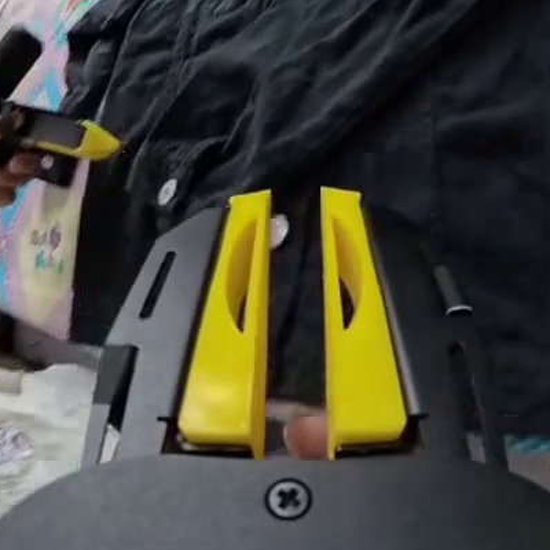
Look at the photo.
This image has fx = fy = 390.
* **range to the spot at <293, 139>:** 29 centimeters
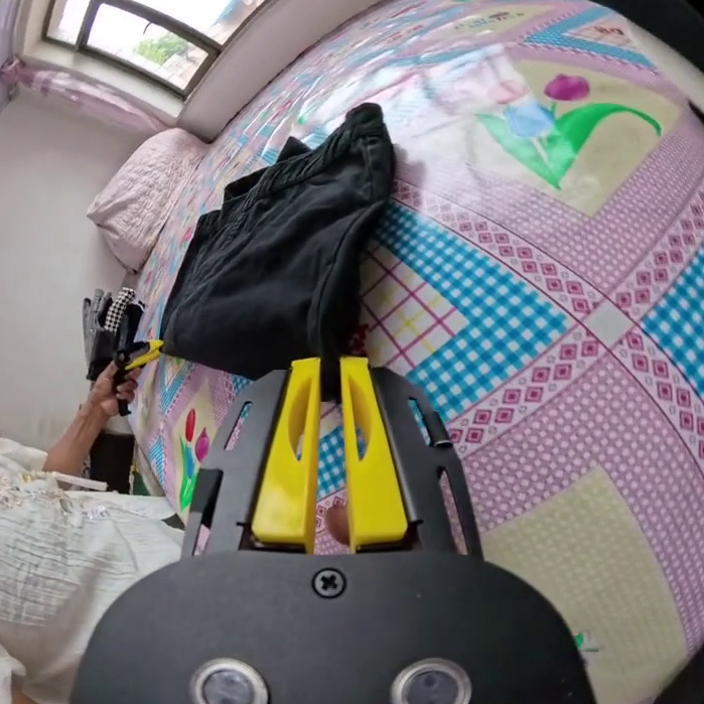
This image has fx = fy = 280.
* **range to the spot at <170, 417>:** 51 centimeters
